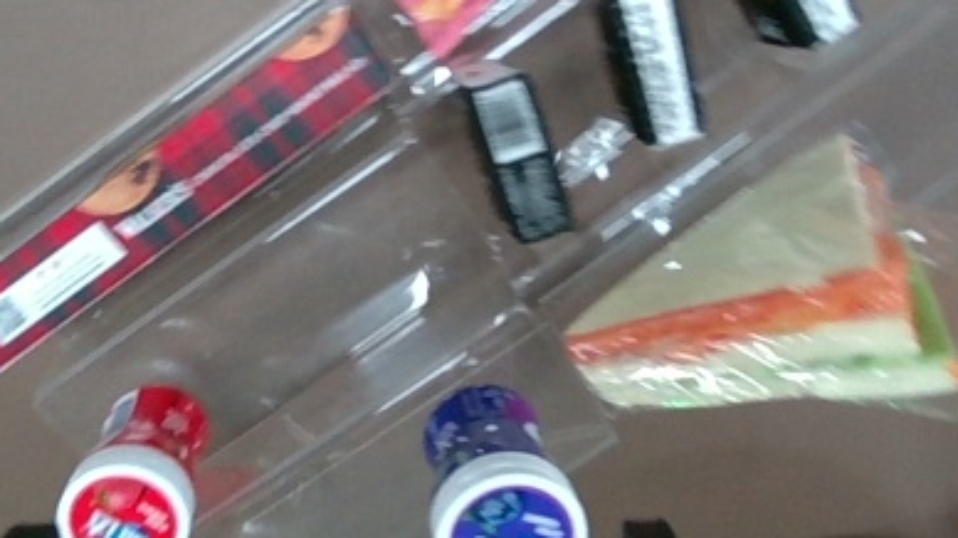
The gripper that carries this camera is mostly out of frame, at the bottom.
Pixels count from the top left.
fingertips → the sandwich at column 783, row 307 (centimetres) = 22.9
